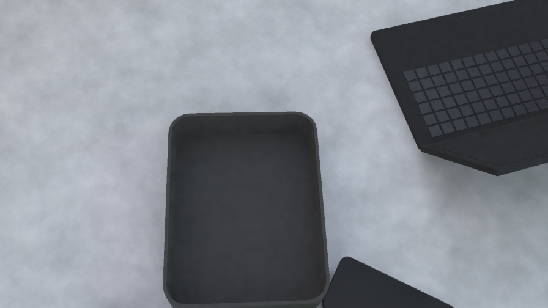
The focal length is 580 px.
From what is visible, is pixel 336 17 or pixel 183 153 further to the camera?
pixel 336 17

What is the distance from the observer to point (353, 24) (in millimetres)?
905

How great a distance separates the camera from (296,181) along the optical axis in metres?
0.785

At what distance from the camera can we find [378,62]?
2.878 feet

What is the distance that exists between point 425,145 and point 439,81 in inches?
4.31

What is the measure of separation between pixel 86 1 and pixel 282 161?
1.324 ft

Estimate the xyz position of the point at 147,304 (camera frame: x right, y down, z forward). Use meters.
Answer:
(-0.155, 0.184, 0.711)

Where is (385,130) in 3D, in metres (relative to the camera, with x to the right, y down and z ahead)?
(0.159, -0.034, 0.828)

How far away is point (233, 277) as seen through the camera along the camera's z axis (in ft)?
2.382

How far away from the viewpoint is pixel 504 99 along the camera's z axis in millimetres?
843

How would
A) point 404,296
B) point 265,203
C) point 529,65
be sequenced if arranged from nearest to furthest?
point 404,296
point 265,203
point 529,65

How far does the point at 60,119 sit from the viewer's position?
81.2cm

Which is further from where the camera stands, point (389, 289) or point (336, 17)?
point (336, 17)

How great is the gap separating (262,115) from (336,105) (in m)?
0.132

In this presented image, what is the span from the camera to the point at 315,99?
0.844 meters

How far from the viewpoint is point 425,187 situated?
793 mm

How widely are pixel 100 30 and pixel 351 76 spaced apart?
1.266 feet
